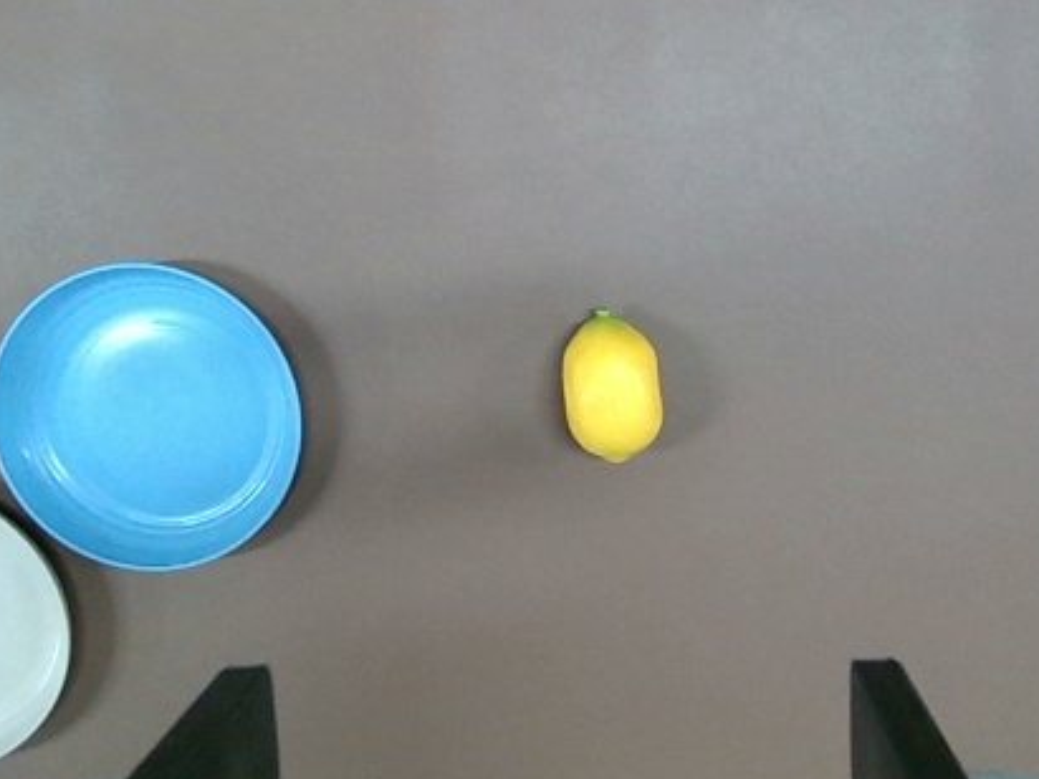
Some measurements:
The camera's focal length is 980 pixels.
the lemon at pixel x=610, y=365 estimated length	9.4 cm
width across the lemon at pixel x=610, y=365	5.6 cm
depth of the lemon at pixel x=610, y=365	57.8 cm
